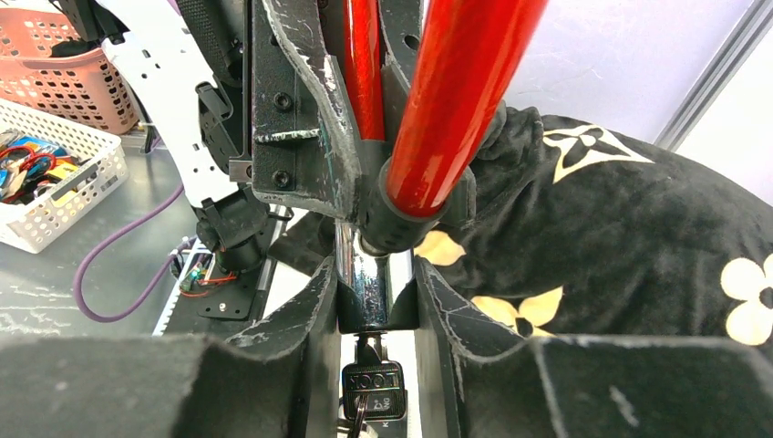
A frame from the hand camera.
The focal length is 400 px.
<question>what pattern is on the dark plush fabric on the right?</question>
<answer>yellow and cream flowers</answer>
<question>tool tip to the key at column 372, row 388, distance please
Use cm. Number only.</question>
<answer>5</answer>
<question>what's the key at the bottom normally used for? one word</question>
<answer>unlocking</answer>
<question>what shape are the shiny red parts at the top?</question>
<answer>long round cylinders</answer>
